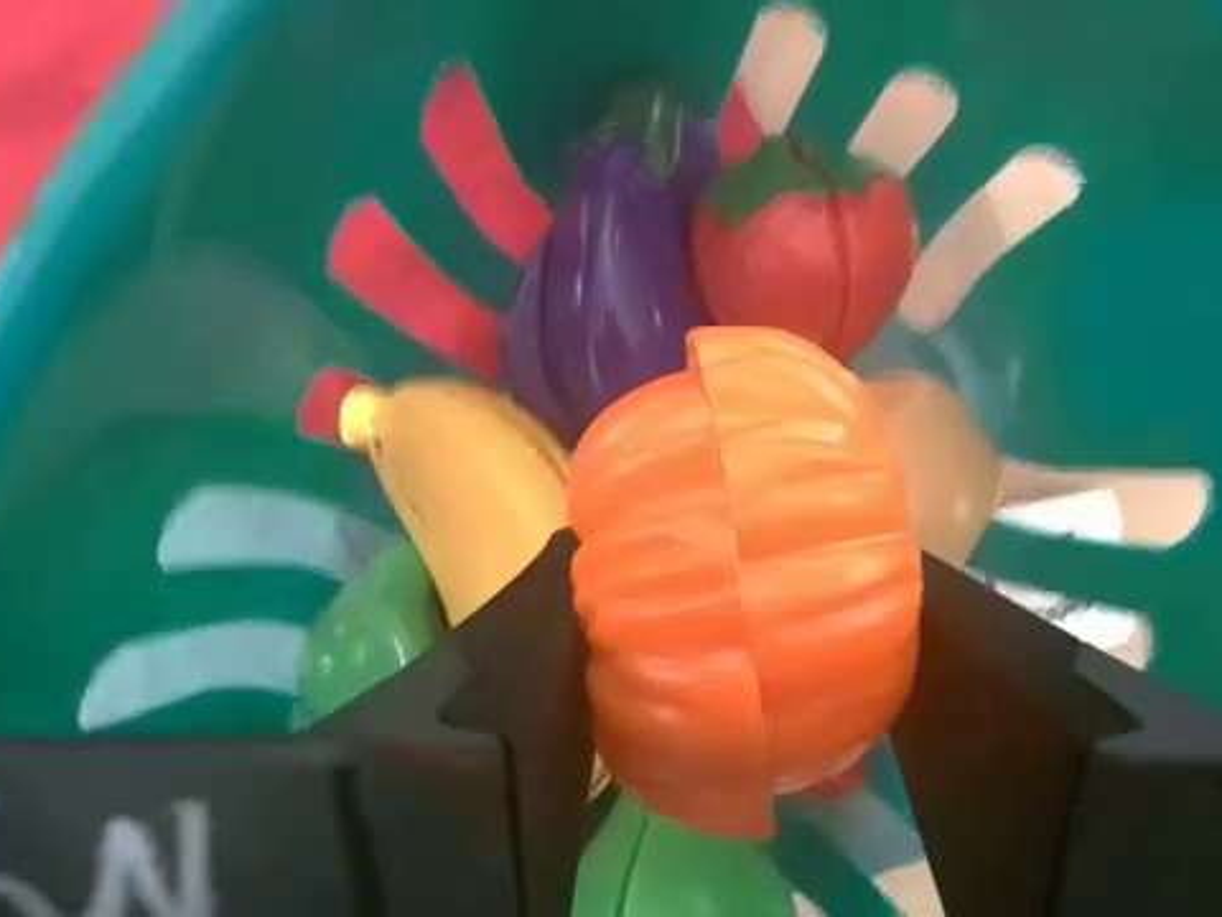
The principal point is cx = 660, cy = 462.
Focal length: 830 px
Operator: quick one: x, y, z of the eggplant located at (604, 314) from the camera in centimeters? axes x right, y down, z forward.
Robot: (-1.0, -2.6, 15.8)
